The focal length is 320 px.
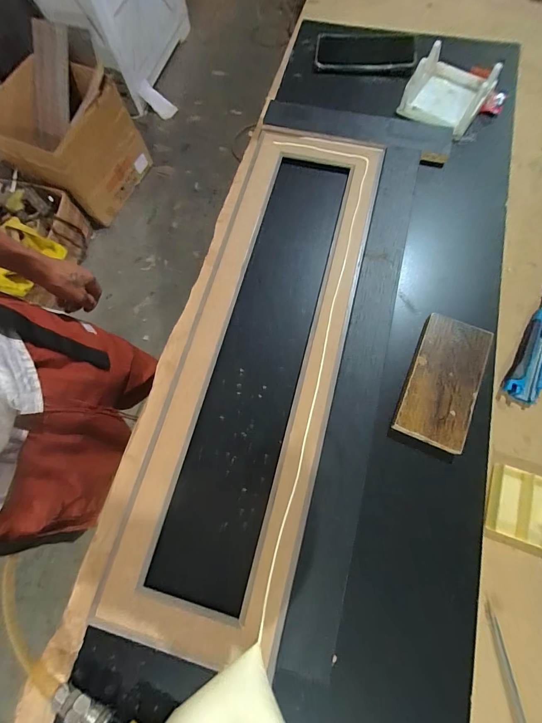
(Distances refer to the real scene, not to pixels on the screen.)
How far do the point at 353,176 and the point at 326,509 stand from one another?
0.458 meters

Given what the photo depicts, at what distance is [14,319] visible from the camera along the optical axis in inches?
16.20

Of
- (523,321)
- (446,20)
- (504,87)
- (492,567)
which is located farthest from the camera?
(446,20)

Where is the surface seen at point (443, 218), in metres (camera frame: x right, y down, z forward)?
(0.242, -0.201, 0.450)

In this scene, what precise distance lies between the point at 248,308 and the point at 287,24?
6.441ft

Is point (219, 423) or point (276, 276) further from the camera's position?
point (276, 276)

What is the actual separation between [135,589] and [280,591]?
0.496ft

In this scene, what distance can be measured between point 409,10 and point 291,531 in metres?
0.896

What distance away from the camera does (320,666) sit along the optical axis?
303 millimetres

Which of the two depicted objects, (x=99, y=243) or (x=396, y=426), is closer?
(x=396, y=426)

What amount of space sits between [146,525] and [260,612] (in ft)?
0.482

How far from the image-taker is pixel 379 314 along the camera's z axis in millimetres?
401

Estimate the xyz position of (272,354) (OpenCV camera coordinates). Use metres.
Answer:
(0.001, -0.009, 0.411)

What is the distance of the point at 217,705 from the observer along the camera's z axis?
9.61 inches

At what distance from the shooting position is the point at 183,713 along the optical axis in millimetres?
248

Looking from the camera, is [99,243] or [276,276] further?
[99,243]

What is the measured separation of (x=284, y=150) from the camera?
0.492m

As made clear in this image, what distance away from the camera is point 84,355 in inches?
19.90

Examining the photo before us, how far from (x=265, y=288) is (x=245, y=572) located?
0.338 meters

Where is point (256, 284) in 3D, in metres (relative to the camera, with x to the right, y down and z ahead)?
(-0.020, -0.106, 0.441)

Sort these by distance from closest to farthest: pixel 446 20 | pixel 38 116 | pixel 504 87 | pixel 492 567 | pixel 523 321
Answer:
pixel 492 567
pixel 523 321
pixel 504 87
pixel 446 20
pixel 38 116

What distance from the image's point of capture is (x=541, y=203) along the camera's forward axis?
0.460m

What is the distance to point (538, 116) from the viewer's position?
1.627 feet
